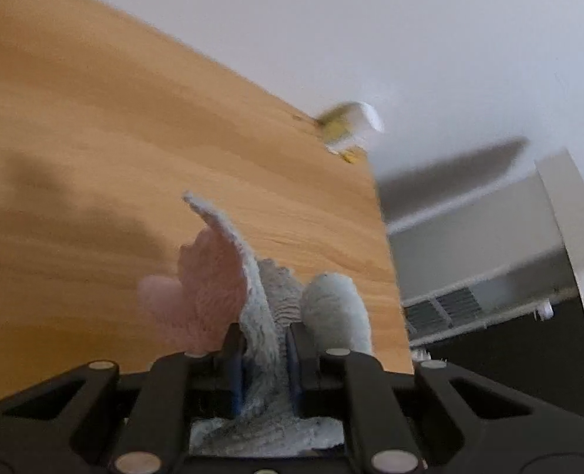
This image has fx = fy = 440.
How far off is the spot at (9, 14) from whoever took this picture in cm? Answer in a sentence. The distance between the lens and the spot at (9, 14) is 23 cm.
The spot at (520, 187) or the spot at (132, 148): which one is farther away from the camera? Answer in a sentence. Of the pair the spot at (520, 187) and the spot at (132, 148), the one farther out is the spot at (520, 187).
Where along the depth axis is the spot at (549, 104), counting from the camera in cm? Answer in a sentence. From the viewpoint of this photo, the spot at (549, 104) is 56 cm away.
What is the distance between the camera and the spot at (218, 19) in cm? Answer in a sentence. The spot at (218, 19) sits 36 cm from the camera.
